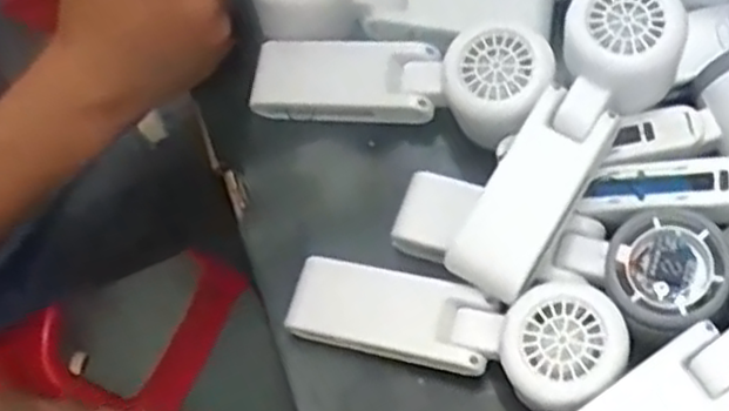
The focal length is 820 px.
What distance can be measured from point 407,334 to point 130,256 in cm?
35.5

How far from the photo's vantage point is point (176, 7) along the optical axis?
465 mm

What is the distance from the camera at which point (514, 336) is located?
0.364m

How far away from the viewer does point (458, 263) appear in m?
0.384

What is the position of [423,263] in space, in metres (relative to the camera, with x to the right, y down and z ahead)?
(0.031, 0.030, 0.427)

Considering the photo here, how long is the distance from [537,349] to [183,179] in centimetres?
35.3

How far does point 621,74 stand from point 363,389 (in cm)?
20.1

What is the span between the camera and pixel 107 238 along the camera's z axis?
25.93 inches

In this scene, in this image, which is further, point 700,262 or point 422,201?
point 422,201

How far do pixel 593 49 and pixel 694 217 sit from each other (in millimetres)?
92

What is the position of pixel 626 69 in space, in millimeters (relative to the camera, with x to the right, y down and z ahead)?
(122, -64, 373)

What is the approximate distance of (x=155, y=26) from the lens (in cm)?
47.1

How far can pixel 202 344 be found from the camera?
117.9cm

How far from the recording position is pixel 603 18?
0.377m

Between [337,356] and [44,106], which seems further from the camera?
[44,106]

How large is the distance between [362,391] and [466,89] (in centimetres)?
16.1

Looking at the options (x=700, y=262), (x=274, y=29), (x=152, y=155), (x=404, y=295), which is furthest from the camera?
(x=152, y=155)

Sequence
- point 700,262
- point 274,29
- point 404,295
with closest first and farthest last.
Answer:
point 700,262 → point 404,295 → point 274,29

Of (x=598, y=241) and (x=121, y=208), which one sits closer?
(x=598, y=241)

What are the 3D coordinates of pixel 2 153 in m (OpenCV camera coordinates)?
(-0.197, -0.029, 0.489)

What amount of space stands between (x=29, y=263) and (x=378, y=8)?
0.353 metres

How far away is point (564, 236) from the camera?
39.5 cm

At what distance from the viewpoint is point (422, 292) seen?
0.397m
